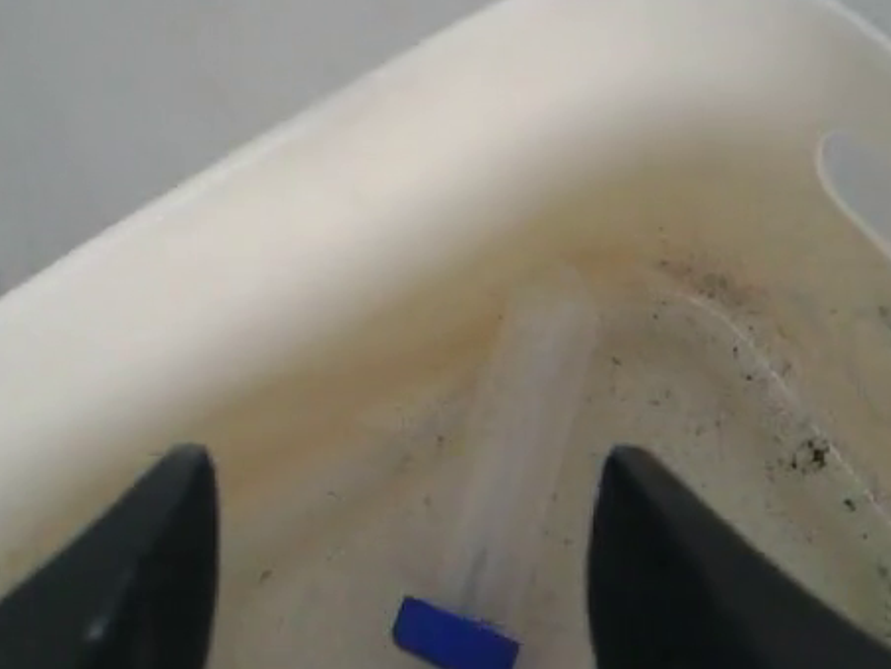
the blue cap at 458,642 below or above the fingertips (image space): below
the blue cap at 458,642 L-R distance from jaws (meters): right: 0.014
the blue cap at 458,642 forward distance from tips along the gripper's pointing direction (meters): 0.121
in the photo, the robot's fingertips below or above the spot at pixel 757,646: above
